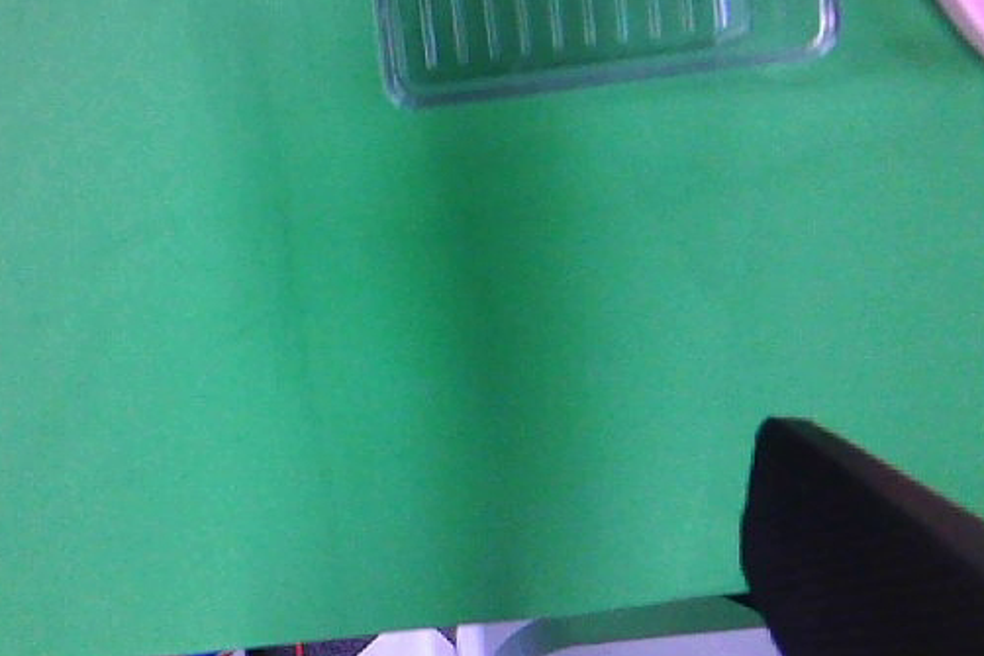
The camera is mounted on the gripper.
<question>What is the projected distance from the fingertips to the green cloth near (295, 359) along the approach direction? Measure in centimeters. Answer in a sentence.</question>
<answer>Looking down the gripper's axis, the fingertips are behind the green cloth near (295, 359) by 21.5 cm.</answer>
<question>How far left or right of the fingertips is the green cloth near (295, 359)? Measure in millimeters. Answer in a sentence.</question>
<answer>The lateral offset of the green cloth near (295, 359) from the gripper fingertips is 20 mm to the left.</answer>
